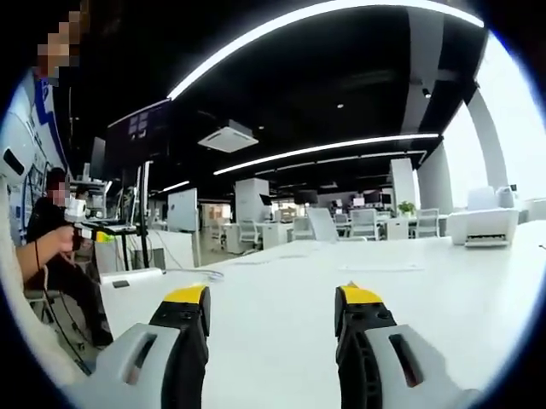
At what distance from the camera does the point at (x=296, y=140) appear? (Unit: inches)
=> It's 153.8 in away.
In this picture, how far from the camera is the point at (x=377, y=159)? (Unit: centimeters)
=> 454.4 cm.
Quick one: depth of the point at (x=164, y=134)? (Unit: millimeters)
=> 771 mm from the camera.
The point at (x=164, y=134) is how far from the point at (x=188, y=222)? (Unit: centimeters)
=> Roughly 185.3 cm in a straight line.
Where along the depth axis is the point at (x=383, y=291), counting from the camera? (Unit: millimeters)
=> About 311 mm.
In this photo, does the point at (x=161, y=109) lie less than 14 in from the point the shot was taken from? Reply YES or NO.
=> NO.
